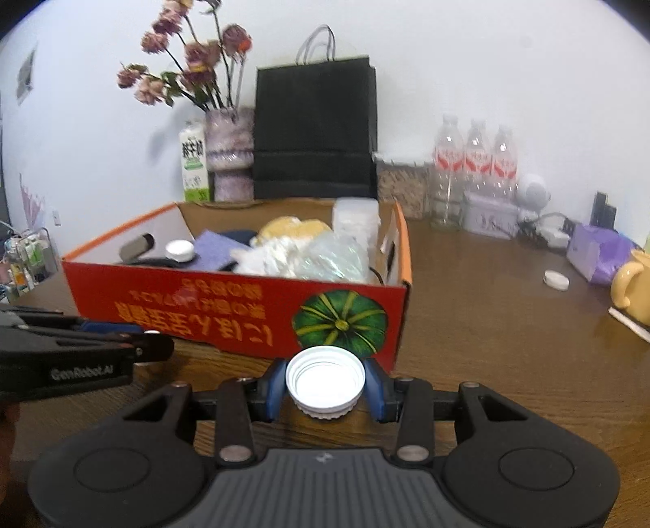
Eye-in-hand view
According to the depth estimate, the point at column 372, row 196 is 59 cm from the camera.
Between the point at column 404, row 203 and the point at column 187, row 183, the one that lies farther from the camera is the point at column 187, row 183.
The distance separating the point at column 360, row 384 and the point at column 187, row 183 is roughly 75 cm.
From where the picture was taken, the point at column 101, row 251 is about 28 cm away.
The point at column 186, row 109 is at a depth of 70 cm.
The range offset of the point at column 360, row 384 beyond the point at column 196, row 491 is 9 cm.
